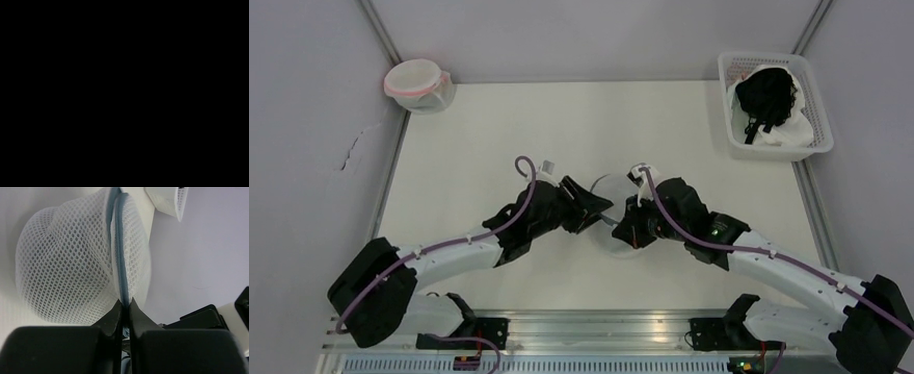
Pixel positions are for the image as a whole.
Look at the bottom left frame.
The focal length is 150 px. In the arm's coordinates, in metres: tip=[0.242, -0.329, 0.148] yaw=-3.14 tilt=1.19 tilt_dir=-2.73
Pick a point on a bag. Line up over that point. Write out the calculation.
Bag: at (70, 265)
Going straight down, the gripper lands at: (29, 275)
Gap right in the picture ≈ -0.015 m (as if seen from straight overhead; perspective puts the point's pixel right of the landing spot)
Gap up in the picture ≈ 0.035 m
Picture right, in the arm's axes = (cos(yaw), sin(yaw)) = (cos(-3.14), sin(-3.14)) = (-1.000, -0.002)
Picture up, in the arm's axes = (-sin(yaw), cos(yaw)) = (0.002, -1.000)
Move = gap right · picture right + gap up · picture up = -0.015 · (-1.000, -0.002) + 0.035 · (0.002, -1.000) = (0.015, -0.035) m
Target = tip + move = (0.242, -0.329) + (0.015, -0.035) = (0.257, -0.364) m
Length of the move = √(0.015² + (-0.035)²) = 0.038 m
Lined up before moving (within 0.02 m)? 0.038 ≥ 0.02, so no
